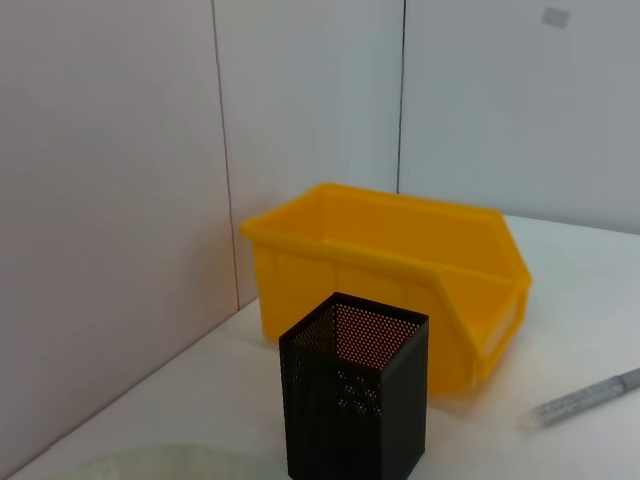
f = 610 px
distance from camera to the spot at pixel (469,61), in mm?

Around 818 millimetres.

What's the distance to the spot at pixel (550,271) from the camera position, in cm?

Around 68.7 centimetres.

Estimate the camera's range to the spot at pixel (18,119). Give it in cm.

Around 38.7 centimetres.

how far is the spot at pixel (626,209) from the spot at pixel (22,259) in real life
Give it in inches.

Around 27.8 inches.

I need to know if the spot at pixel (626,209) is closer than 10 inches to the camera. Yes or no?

No.

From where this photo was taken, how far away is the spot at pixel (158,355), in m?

Around 0.538 metres.

